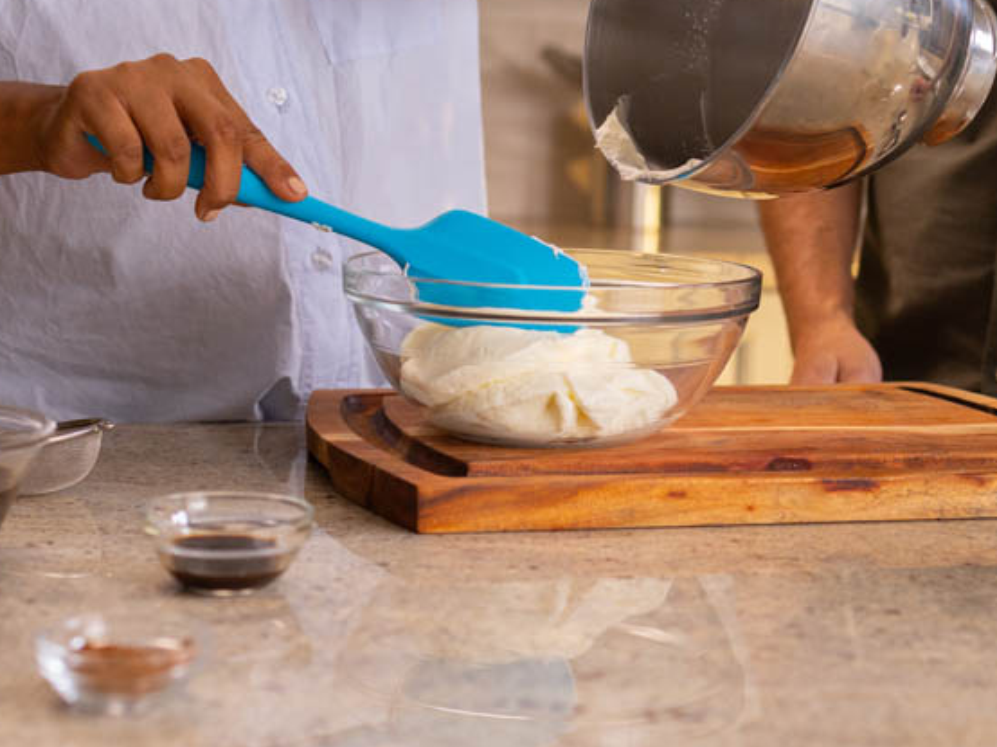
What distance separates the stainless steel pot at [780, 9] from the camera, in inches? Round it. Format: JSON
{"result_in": 47}
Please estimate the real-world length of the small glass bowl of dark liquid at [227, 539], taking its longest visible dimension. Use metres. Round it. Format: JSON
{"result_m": 0.07}
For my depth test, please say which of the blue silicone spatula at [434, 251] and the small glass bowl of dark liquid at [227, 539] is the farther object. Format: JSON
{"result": "blue silicone spatula"}
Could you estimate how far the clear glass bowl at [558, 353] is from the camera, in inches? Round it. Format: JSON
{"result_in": 45}
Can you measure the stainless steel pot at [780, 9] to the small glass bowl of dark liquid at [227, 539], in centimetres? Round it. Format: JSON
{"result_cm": 42}
